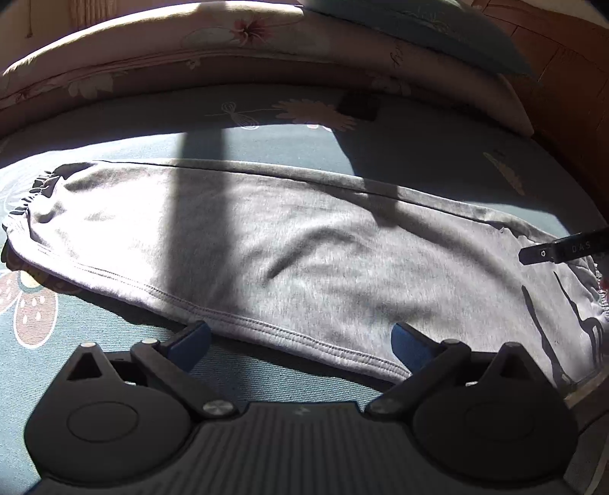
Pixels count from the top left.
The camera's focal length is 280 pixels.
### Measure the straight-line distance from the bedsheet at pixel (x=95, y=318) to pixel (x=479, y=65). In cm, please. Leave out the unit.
96.0

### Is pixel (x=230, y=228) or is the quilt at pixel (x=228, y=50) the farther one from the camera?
quilt at pixel (x=228, y=50)

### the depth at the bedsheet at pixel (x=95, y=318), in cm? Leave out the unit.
18.3

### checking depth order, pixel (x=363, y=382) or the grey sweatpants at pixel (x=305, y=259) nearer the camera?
pixel (x=363, y=382)

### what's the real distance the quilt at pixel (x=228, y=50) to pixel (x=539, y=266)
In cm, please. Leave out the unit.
67.7

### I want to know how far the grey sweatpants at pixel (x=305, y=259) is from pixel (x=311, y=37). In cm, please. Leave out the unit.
51.3

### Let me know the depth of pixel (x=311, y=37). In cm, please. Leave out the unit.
46.8

